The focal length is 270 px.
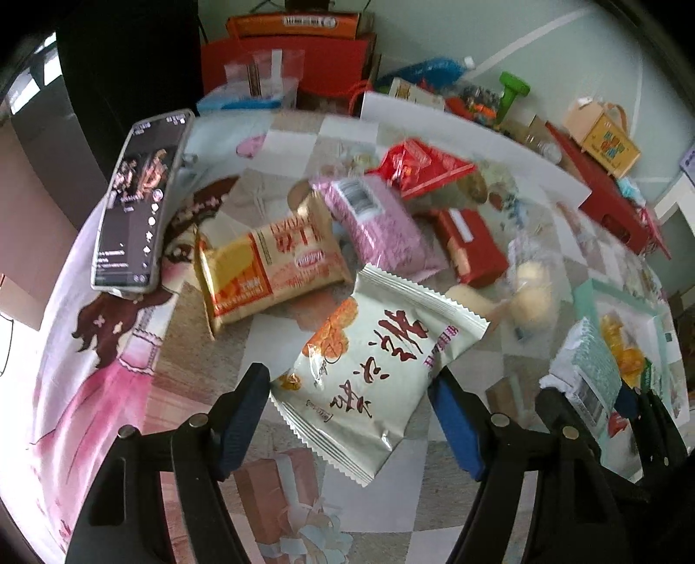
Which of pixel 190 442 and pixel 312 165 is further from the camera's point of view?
pixel 312 165

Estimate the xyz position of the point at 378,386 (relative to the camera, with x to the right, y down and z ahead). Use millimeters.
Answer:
(13, 35, 101)

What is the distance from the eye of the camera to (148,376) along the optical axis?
13.6 centimetres

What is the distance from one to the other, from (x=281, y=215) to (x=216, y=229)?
0.054 m

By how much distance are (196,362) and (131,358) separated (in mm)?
62

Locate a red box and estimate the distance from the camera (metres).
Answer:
[469,247], 0.187 metres

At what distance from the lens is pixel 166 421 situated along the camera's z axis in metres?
0.111

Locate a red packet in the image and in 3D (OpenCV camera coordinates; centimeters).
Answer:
[417,166], at (5.7, -10.5, 18.9)

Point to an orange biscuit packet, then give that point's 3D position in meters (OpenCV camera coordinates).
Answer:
(269, 273), at (-0.044, -0.014, 0.148)

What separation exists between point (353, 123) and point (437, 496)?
0.355 metres

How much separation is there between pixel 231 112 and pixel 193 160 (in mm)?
146

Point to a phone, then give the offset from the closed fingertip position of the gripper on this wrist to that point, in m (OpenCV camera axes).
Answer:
[138,199], offset (-0.165, -0.114, 0.024)

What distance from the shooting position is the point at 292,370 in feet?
0.360

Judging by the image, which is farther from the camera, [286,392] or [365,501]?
[365,501]

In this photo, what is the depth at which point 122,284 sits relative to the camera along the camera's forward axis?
0.491 ft

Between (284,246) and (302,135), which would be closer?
(284,246)

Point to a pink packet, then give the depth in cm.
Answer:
(382,221), 16.8 cm

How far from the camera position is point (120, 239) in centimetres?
15.1

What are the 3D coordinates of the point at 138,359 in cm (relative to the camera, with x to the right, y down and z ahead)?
(-14.3, 4.2, 14.0)

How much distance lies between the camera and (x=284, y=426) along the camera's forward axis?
0.467 feet

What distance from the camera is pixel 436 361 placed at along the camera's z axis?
100 millimetres

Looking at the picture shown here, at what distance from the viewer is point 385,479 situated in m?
0.135
